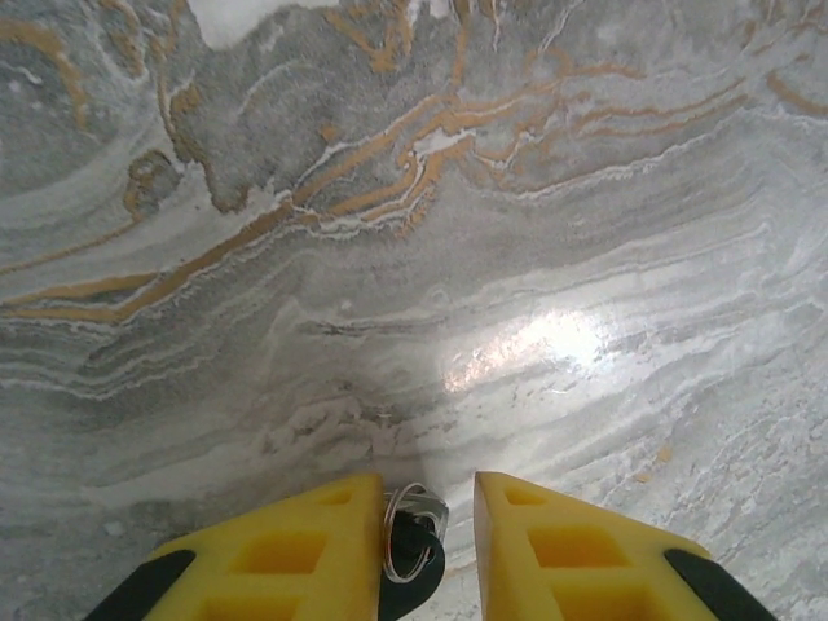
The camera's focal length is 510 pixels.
In the plane at right angles to the fingers, the tool must move to align with the keys @ (x=412, y=563) by 3 mm to the left and 8 mm down.
The scene depth at the keys @ (x=412, y=563) is 90 mm.
